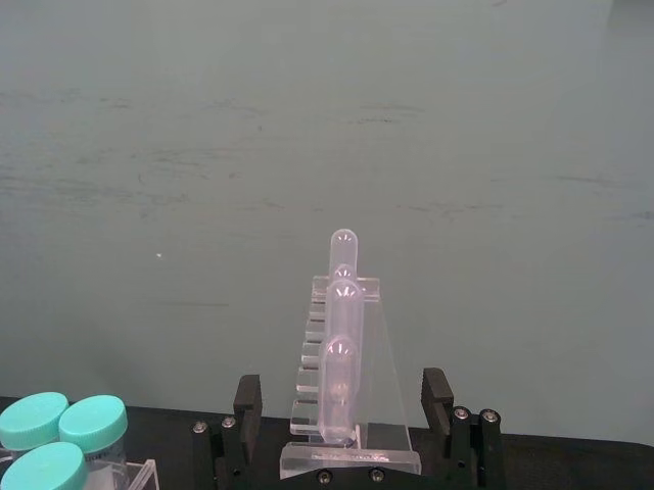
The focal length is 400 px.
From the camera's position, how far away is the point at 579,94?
53.2 centimetres

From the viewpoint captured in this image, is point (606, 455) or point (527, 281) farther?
point (527, 281)

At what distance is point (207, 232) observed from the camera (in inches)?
25.16

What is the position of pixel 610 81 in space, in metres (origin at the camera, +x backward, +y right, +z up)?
(-0.525, 0.375, 0.217)

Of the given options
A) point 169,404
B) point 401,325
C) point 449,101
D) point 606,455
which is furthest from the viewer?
point 169,404

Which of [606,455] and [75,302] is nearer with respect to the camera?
[606,455]

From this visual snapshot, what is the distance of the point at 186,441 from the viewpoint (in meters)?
0.372

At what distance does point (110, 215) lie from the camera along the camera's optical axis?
64.0cm

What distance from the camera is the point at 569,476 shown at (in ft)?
1.123

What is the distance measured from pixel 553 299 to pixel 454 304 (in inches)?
6.10

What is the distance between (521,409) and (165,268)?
2.217 ft

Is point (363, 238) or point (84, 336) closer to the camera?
point (363, 238)

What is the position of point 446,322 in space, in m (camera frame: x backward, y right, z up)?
(-0.667, 0.200, -0.126)

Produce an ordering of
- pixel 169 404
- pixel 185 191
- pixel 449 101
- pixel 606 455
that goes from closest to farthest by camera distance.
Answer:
pixel 606 455 → pixel 449 101 → pixel 185 191 → pixel 169 404

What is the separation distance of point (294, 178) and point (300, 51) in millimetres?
172

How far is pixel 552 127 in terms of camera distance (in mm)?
548

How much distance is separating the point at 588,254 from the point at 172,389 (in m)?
0.750

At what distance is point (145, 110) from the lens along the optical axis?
0.579 metres

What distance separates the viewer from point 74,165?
0.615 metres

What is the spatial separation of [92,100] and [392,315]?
56.5 centimetres

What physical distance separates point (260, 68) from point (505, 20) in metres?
0.324

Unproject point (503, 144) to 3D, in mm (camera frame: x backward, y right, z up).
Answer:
(-559, 249, 142)

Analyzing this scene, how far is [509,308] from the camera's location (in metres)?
0.648
